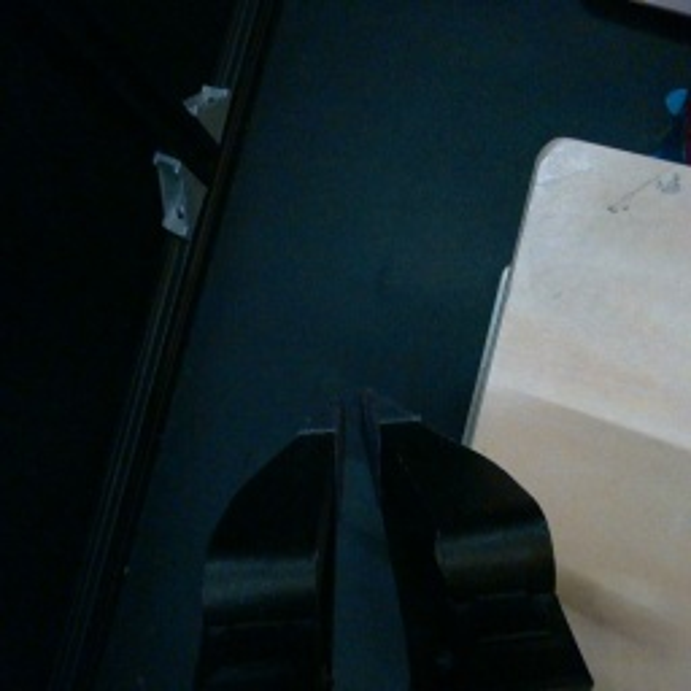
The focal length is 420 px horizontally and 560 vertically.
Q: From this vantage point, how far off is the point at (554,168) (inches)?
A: 5.2
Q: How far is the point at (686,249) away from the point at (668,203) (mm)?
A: 11
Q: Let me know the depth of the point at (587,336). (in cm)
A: 12.4
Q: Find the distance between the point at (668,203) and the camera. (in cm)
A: 12.3
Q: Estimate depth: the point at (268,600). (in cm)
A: 7.0
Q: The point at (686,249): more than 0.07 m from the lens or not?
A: Yes
